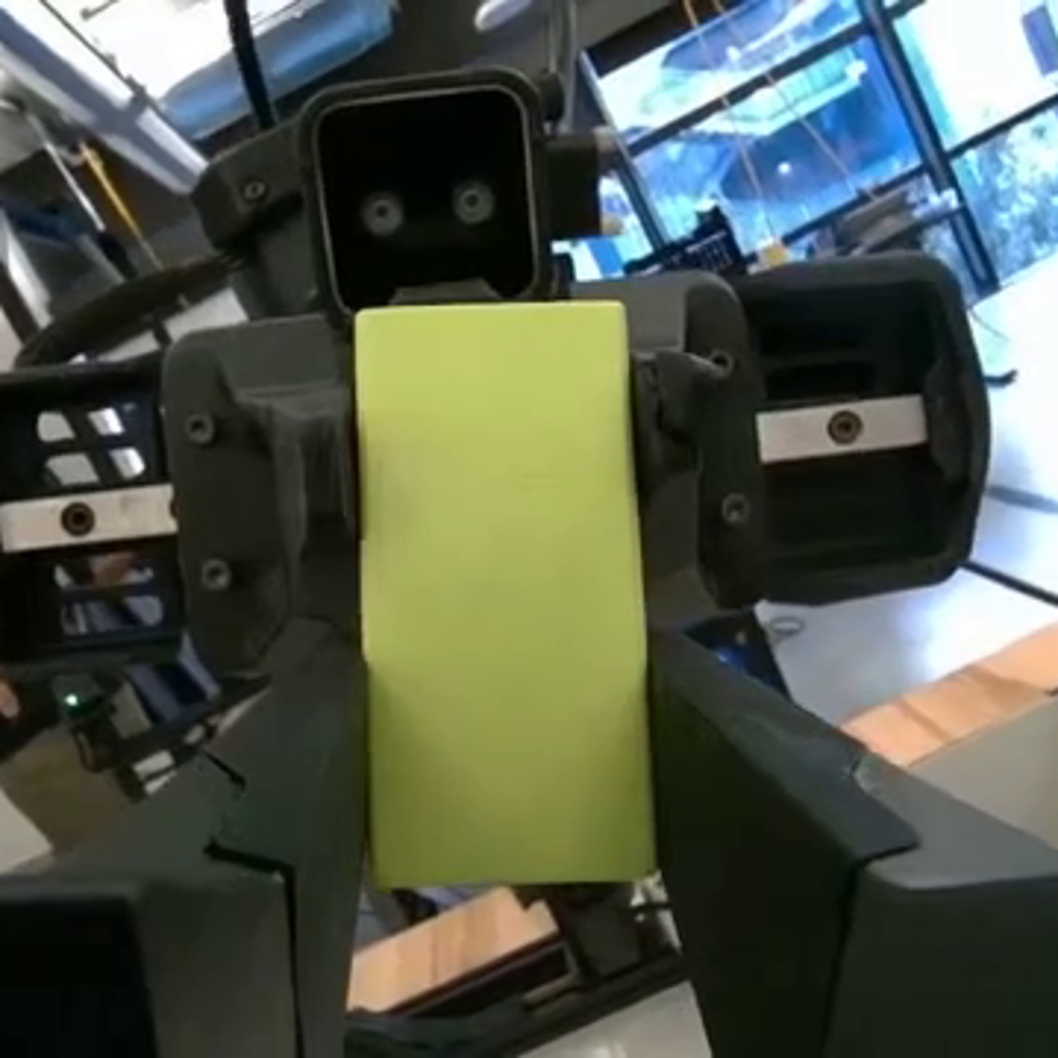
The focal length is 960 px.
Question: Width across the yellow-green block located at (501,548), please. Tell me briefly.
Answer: It's about 2.9 centimetres across.

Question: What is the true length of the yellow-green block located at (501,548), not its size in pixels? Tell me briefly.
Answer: 5.9 centimetres, roughly.

